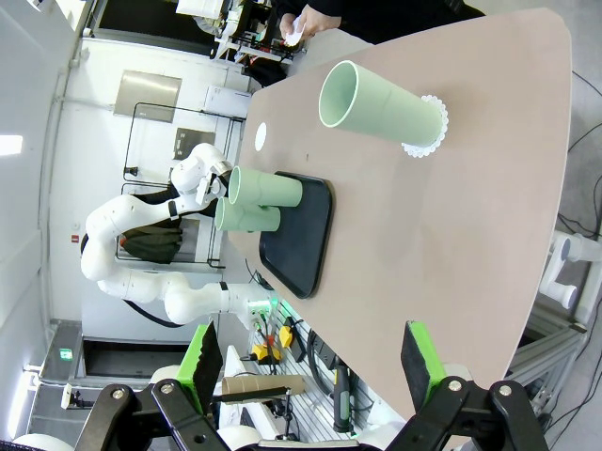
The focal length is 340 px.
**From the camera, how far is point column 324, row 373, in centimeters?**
90.9 cm

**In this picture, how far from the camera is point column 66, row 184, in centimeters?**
366.1 cm

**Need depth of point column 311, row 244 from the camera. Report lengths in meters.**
0.736 m

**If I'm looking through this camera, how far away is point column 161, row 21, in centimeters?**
368.5 cm

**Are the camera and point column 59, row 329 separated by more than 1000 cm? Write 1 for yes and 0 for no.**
0

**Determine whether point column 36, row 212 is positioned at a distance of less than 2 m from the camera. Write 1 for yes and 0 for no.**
0

